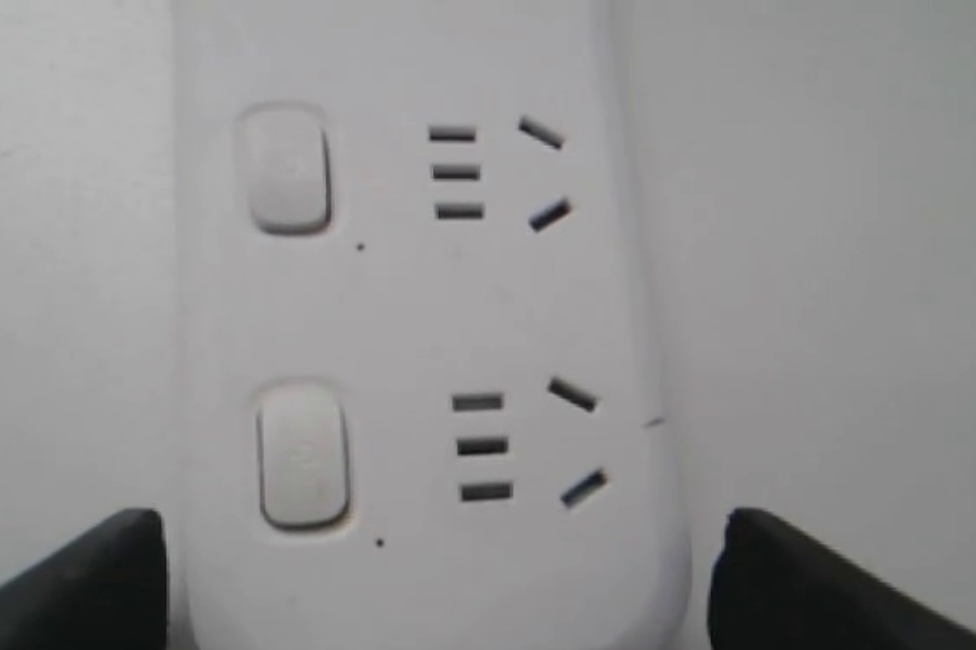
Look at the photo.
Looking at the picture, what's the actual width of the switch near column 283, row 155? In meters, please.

approximately 0.012 m

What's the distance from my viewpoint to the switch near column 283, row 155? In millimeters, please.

approximately 126 mm

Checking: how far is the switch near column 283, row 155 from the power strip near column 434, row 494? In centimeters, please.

approximately 5.5 cm

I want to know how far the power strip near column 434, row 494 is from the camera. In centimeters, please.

approximately 11.6 cm

